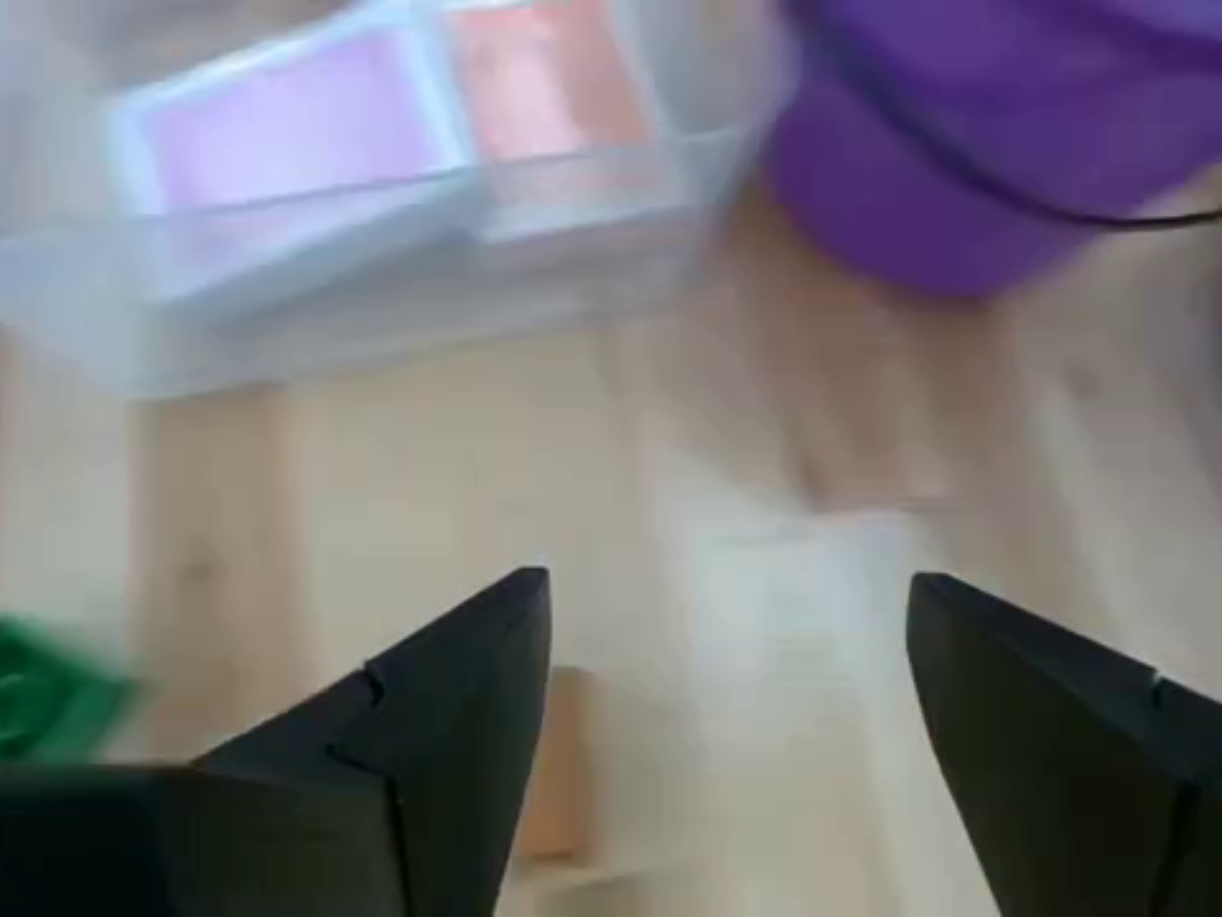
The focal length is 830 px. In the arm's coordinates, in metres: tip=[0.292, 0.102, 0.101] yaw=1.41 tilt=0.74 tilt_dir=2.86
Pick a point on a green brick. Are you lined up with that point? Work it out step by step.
Green brick: pixel (24, 701)
Going straight down, the gripper lands at: (647, 693)
Gap right in the image ≈ -0.140 m
Gap up in the image ≈ -0.006 m
Image right, in the arm's axes = (cos(yaw), sin(yaw)) = (cos(1.41), sin(1.41)) = (0.160, 0.987)
Image up, in the arm's axes = (-sin(yaw), cos(yaw)) = (-0.987, 0.160)
Move = gap right · image right + gap up · image up = -0.140 · (0.160, 0.987) + (-0.006) · (-0.987, 0.160) = (-0.016, -0.139) m
New position = tip + move = (0.292, 0.102) + (-0.016, -0.139) = (0.276, -0.037) m
Length of the move = √((-0.016)² + (-0.139)²) = 0.140 m
Lined up (within 0.02 m)? 0.140 ≥ 0.02, so no
